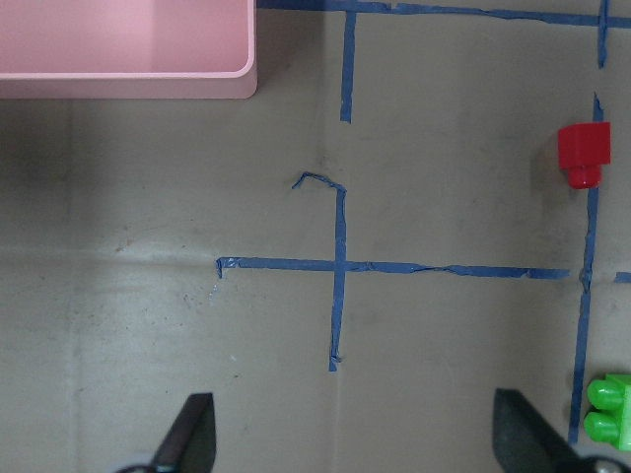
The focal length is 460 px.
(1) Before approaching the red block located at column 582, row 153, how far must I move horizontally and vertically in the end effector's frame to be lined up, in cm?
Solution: Right by 21.9 cm, up by 10.3 cm
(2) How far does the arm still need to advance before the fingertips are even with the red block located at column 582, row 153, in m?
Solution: 0.254 m
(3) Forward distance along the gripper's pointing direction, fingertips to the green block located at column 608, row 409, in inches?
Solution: 10.1 in
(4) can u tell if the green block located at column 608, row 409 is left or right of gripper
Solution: Right
